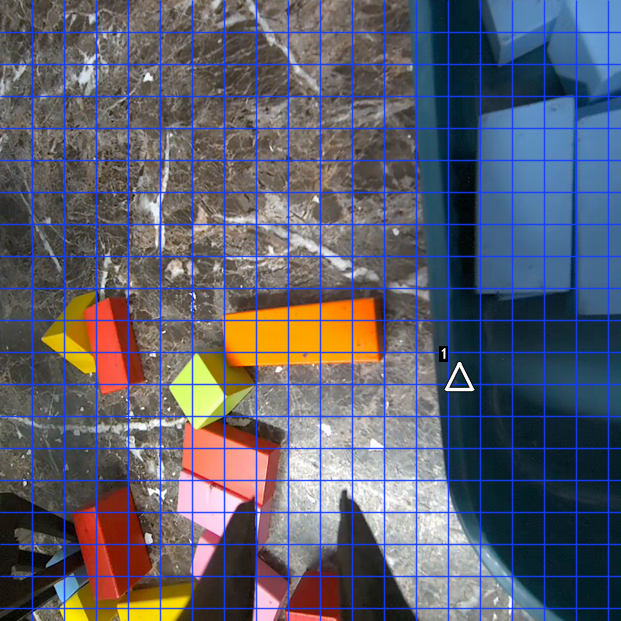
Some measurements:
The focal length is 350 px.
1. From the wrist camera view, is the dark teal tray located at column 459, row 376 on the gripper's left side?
No.
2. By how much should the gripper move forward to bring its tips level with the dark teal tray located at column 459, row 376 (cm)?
2.5 cm.
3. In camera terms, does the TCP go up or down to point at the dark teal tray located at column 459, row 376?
Up.
